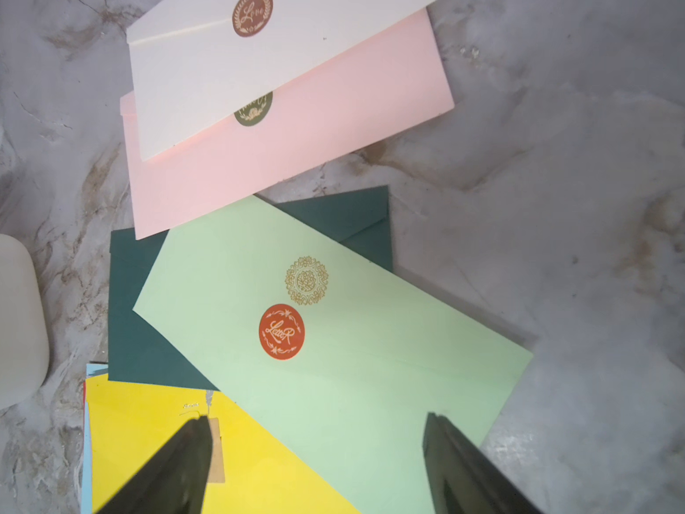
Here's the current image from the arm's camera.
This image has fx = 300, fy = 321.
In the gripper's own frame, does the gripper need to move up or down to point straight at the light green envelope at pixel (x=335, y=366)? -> In the gripper frame, pointing straight at the light green envelope at pixel (x=335, y=366) requires the gripper to move down.
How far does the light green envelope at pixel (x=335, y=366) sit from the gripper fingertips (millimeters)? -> About 77 mm from the light green envelope at pixel (x=335, y=366).
